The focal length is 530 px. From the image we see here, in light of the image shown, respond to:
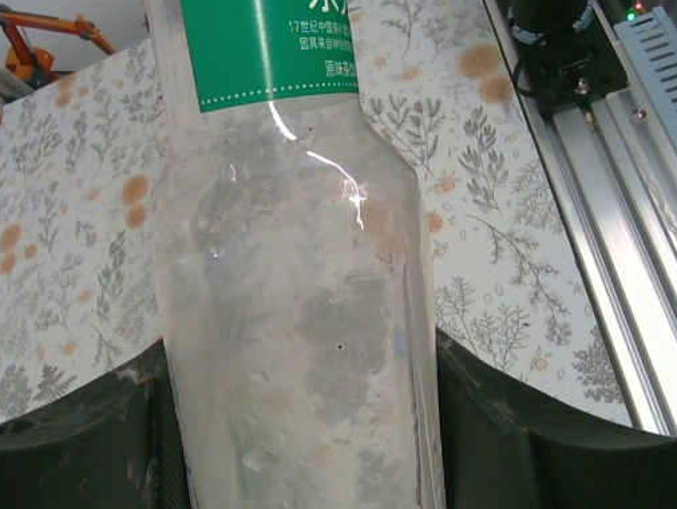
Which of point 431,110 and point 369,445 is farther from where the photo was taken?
point 431,110

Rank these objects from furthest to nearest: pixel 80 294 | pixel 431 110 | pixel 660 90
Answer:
pixel 80 294 > pixel 431 110 > pixel 660 90

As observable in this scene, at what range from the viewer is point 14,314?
601mm

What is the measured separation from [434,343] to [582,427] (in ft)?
0.119

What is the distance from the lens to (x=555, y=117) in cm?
46.0

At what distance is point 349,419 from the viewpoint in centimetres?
9.5

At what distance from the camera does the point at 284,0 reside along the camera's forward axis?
0.091m

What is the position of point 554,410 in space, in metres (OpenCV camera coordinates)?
(0.034, 0.025, 0.084)

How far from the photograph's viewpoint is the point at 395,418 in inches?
3.85

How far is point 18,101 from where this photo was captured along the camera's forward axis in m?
0.794

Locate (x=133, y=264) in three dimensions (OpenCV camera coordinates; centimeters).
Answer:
(-22.5, 1.1, 56.3)

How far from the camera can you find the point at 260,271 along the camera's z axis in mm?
89

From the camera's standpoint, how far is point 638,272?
386mm

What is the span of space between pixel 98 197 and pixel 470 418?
2.080 feet

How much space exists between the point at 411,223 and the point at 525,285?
335 mm

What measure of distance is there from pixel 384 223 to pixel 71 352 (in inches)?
21.53

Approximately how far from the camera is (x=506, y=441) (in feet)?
0.252

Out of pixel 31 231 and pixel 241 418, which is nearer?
pixel 241 418

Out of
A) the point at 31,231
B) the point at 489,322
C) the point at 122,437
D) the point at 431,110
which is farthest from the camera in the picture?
the point at 31,231

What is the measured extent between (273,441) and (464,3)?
1.824 feet

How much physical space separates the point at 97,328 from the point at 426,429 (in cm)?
52.3

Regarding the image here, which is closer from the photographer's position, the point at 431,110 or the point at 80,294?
the point at 431,110

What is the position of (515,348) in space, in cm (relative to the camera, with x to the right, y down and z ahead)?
(13.1, 7.0, 39.2)
